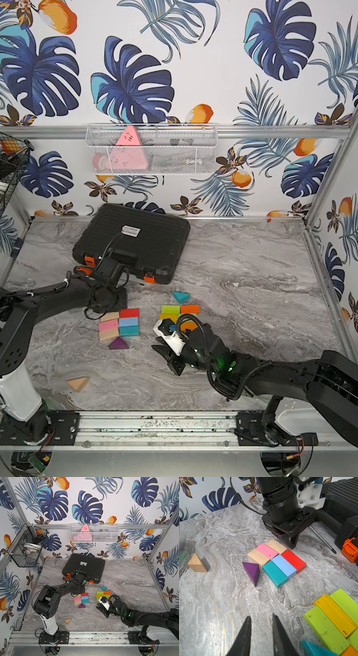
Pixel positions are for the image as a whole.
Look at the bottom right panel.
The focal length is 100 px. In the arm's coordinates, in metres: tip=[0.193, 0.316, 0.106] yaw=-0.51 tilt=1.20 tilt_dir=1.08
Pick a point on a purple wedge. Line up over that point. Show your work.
Purple wedge: pixel (252, 571)
Spot straight below the gripper: (265, 638)
Offset right in the picture ≈ -0.027 m
Offset up in the picture ≈ 0.110 m
Picture right, in the arm's axes = (cos(yaw), sin(yaw)) = (cos(-0.51), sin(-0.51)) = (0.873, -0.488)
Picture up, in the arm's axes = (-sin(yaw), cos(yaw)) = (0.488, 0.873)
Move = offset right · picture right + offset up · picture up = -0.027 · (0.873, -0.488) + 0.110 · (0.488, 0.873) = (0.030, 0.109) m
Goal = tip + move = (0.193, 0.316) + (0.030, 0.109) = (0.223, 0.425) m
Distance to move = √(0.030² + 0.109²) = 0.113 m
Already lined up (within 0.02 m)? 0.113 ≥ 0.02, so no
